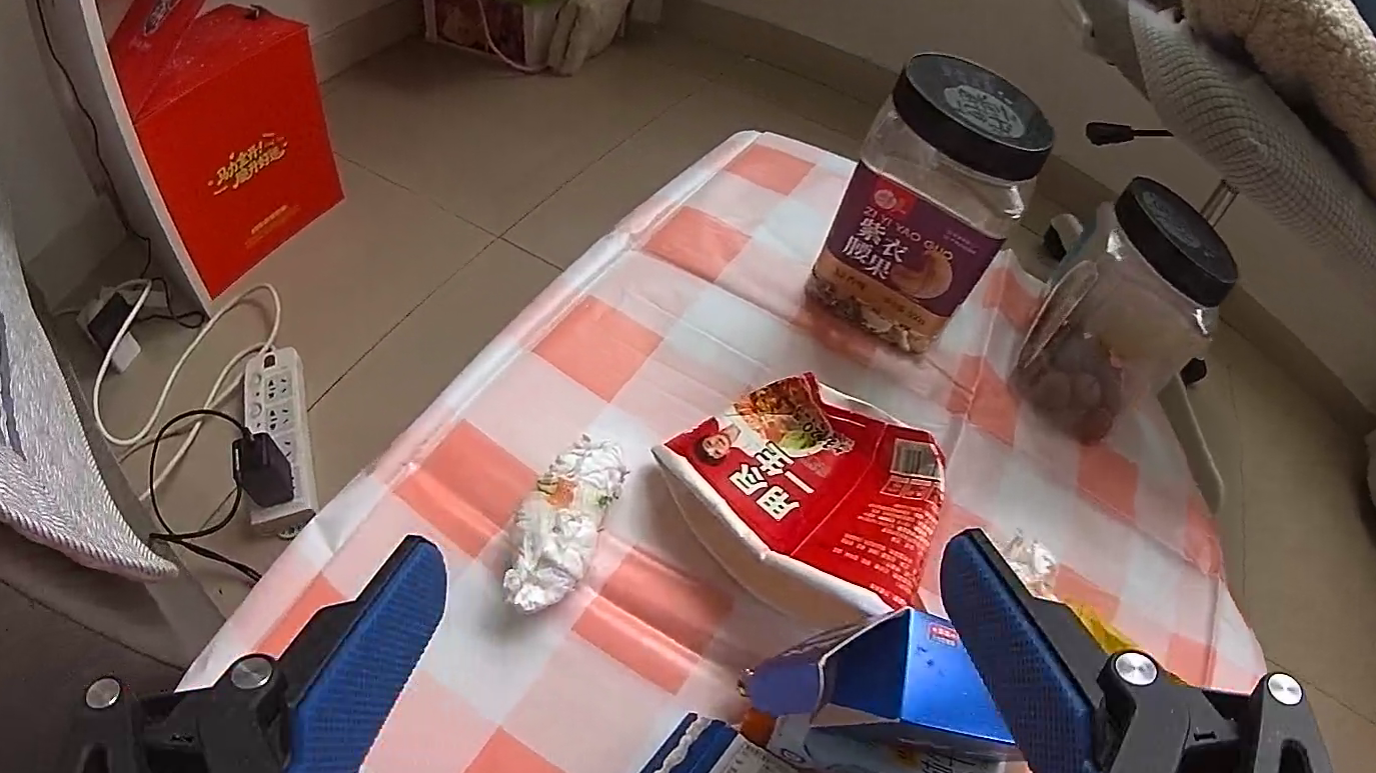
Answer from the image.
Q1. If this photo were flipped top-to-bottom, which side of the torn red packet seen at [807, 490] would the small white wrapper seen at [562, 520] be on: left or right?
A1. left

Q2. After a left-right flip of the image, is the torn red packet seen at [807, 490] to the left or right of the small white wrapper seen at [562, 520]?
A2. left

